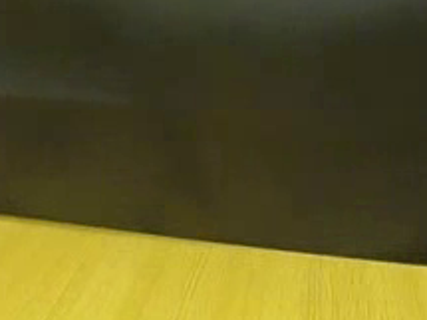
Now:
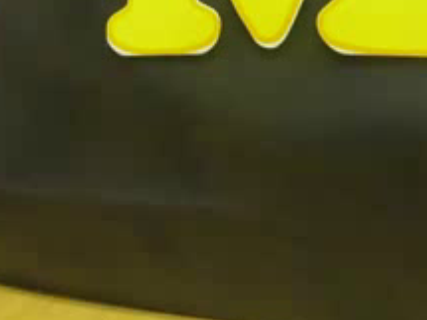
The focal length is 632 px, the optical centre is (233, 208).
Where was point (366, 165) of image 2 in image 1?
[231, 63]
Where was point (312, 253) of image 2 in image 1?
[172, 155]
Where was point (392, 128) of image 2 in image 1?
[259, 25]
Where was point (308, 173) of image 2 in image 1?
[172, 71]
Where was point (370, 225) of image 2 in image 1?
[232, 126]
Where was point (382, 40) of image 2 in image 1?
out of view
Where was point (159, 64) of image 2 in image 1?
out of view
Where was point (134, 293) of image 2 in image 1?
out of view
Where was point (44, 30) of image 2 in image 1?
out of view
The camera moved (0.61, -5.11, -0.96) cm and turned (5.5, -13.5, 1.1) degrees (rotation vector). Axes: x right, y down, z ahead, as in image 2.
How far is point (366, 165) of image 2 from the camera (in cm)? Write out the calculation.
Same point in image 1: (231, 63)
Lens distortion: too large to triangulate
Estimated depth ≈ 56.1 cm
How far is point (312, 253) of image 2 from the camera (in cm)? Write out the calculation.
Same point in image 1: (172, 155)
Lens distortion: too large to triangulate
Estimated depth ≈ 63.4 cm
